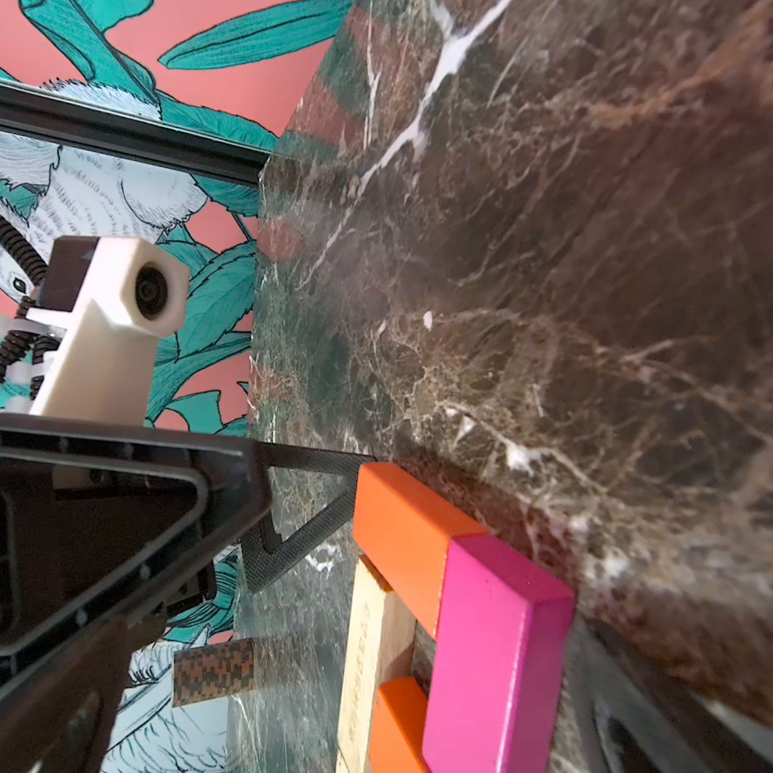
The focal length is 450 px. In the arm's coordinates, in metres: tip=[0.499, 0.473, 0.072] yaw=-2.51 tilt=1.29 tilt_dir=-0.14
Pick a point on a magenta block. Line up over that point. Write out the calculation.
Magenta block: at (498, 638)
Spot straight below the gripper: (474, 627)
Error right in the image ≈ 0.008 m
Error up in the image ≈ -0.001 m
Image right, in the arm's axes = (cos(yaw), sin(yaw)) = (cos(-2.51), sin(-2.51)) = (-0.807, -0.590)
Image up, in the arm's axes = (-sin(yaw), cos(yaw)) = (0.590, -0.807)
Move = error right · image right + error up · image up = 0.008 · (-0.807, -0.590) + (-0.001) · (0.590, -0.807) = (-0.007, -0.004) m
Goal = tip + move = (0.499, 0.473) + (-0.007, -0.004) = (0.492, 0.469) m
Distance to move = √((-0.007)² + (-0.004)²) = 0.008 m
Lined up before moving (within 0.02 m)? 0.008 < 0.02, so yes
